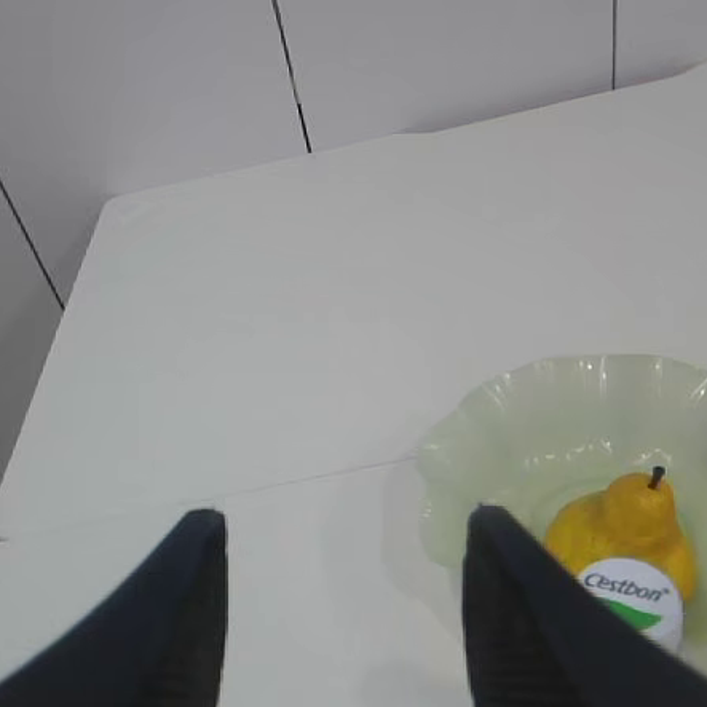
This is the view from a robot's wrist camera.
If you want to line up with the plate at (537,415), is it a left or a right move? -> right
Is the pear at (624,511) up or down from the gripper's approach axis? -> down
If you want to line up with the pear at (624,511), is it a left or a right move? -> right
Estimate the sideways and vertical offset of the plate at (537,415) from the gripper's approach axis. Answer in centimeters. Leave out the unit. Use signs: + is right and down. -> [13.2, 14.9]
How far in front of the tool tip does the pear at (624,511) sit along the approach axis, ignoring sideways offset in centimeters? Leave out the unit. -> 23.3
